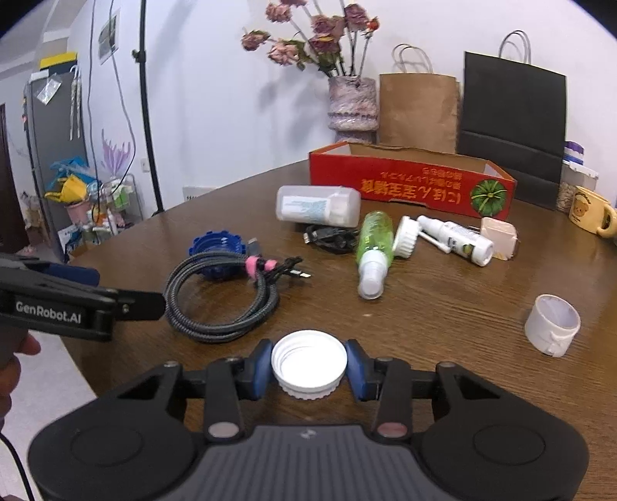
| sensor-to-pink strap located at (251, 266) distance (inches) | 9.0 |
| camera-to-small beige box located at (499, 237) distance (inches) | 10.3 |
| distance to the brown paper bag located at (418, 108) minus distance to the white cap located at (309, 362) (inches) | 17.5 |
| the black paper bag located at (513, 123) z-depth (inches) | 17.2 |
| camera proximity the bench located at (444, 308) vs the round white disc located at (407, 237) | bench |
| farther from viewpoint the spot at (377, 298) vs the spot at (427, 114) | spot at (427, 114) |
